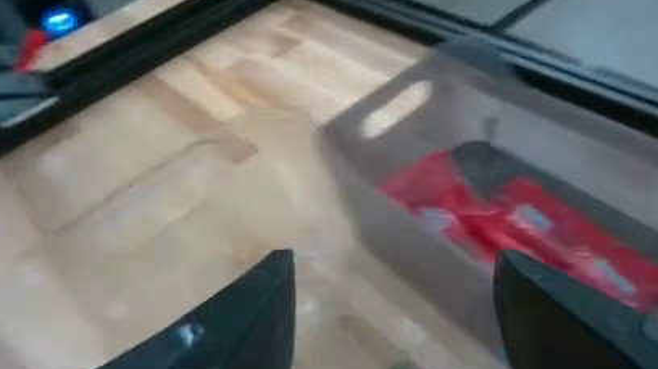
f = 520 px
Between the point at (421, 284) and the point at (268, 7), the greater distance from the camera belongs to the point at (268, 7).
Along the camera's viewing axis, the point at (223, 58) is 542 mm out.
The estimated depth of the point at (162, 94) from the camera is 518 mm.
